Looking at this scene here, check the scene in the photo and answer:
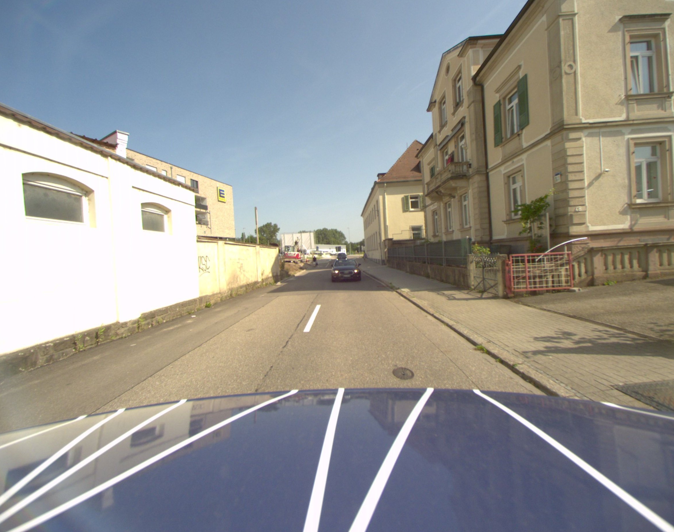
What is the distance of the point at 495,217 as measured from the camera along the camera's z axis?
1302cm

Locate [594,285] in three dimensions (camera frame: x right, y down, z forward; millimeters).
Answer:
(6908, 519, 6913)

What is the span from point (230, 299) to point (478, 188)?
13.2 metres

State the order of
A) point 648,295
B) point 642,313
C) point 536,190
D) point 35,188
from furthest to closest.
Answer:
1. point 536,190
2. point 648,295
3. point 642,313
4. point 35,188

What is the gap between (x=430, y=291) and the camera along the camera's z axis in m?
10.00

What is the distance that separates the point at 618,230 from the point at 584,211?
1.36 m

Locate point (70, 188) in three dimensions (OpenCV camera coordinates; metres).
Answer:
(-4.97, -1.45, 4.96)

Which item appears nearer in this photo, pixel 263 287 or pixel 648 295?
pixel 648 295

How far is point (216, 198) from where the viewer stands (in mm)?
55801

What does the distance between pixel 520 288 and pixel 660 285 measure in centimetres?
319

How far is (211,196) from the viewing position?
54579 mm

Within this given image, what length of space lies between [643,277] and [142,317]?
13005 mm

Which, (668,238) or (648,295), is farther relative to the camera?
(668,238)

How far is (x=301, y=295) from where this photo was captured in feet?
38.9

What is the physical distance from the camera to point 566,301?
6400 millimetres

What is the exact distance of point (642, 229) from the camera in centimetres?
862

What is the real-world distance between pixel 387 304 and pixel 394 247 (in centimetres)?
1892

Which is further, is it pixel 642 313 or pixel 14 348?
pixel 642 313

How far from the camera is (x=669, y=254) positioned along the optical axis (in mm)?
6918

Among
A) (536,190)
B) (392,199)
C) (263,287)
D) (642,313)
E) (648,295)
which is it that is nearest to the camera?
(642,313)

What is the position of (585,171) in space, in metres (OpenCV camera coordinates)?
(8.38, -3.20, 8.58)

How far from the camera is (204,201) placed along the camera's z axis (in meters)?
53.6

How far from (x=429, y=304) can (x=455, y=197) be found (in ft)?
36.7
